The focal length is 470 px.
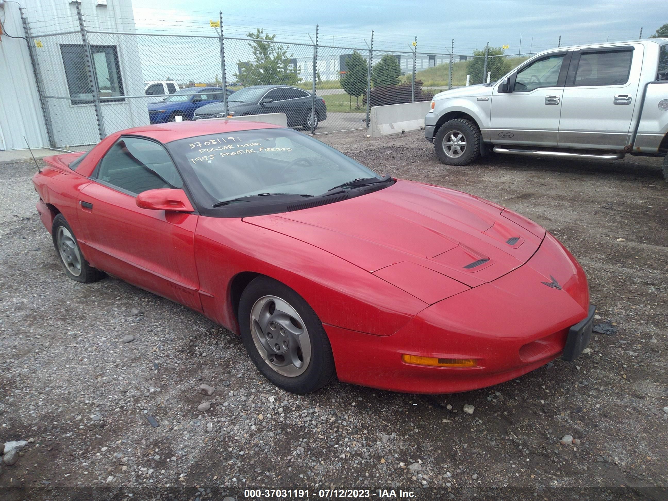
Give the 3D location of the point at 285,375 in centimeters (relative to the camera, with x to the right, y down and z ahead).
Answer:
(-27, 69, 258)

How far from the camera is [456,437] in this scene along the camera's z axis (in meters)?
2.25

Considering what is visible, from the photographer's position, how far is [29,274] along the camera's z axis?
439 centimetres

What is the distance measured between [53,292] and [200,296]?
194 centimetres

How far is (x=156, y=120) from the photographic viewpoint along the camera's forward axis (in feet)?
46.5

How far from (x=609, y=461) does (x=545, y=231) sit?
1484 millimetres

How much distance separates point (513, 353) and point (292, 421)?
113cm

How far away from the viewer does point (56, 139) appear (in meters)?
11.8

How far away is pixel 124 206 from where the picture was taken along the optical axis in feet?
10.8

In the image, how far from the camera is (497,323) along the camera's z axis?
211cm

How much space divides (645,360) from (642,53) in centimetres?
597

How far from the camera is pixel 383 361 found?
218 cm

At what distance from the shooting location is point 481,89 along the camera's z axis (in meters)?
8.31

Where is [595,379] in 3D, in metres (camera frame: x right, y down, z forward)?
(1.47, 0.72, 2.64)

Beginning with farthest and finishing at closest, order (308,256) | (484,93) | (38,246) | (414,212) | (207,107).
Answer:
(207,107)
(484,93)
(38,246)
(414,212)
(308,256)

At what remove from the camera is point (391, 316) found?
6.87ft

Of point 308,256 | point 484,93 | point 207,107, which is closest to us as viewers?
point 308,256

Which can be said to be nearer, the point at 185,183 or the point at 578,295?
the point at 578,295

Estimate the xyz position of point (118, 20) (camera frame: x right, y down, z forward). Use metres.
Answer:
(-5.46, -5.85, 11.95)

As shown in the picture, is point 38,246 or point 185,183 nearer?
point 185,183

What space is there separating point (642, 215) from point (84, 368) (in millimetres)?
6043

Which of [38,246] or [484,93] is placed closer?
[38,246]

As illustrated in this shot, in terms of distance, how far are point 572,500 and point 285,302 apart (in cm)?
151
